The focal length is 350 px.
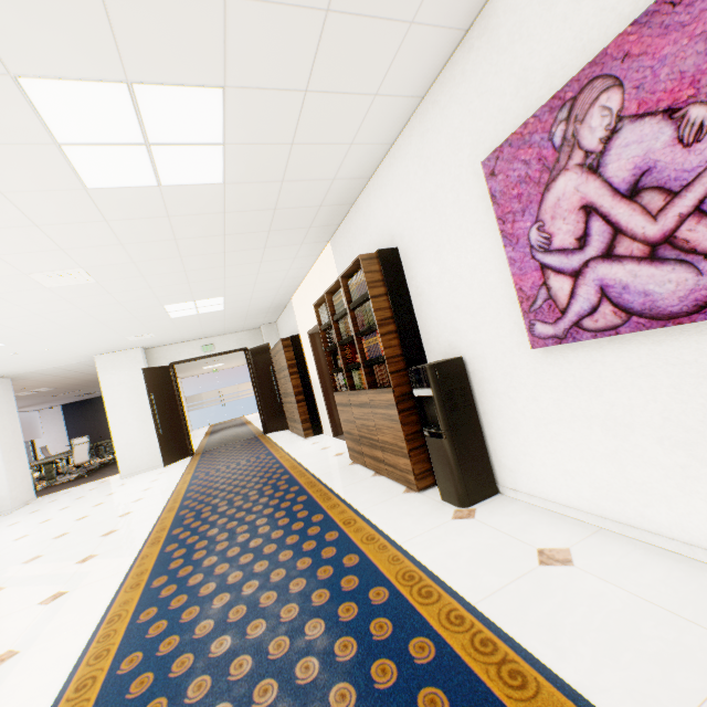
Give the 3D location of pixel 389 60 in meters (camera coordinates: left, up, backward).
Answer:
(-0.22, 1.81, -2.18)

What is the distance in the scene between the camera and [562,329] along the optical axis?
191 cm

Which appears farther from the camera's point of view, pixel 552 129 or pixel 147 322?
pixel 147 322

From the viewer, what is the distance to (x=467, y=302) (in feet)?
8.63

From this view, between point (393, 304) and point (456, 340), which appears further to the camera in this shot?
point (393, 304)

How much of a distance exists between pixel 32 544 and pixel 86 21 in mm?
5864

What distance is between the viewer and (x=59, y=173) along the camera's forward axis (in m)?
2.43

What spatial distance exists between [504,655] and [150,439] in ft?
30.2

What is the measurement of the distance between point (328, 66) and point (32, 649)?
13.2 ft

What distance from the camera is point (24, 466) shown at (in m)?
8.37

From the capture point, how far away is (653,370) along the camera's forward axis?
161 cm

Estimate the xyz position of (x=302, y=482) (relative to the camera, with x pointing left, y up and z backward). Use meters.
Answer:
(0.63, -1.58, -4.34)

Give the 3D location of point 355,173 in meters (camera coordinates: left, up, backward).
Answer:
(-0.02, 1.71, -3.37)

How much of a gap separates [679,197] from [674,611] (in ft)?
5.23

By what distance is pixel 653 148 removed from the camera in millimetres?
1387

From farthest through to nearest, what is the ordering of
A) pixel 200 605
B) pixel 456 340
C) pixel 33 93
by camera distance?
pixel 456 340 > pixel 200 605 > pixel 33 93

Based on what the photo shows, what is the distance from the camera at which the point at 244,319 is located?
28.4ft

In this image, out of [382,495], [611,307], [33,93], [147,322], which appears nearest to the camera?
[611,307]

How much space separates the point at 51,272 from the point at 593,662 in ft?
17.1

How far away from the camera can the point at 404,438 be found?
3.14 meters

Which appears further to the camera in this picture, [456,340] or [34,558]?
[34,558]

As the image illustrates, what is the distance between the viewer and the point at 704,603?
1.37 metres

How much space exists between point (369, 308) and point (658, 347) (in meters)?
2.23
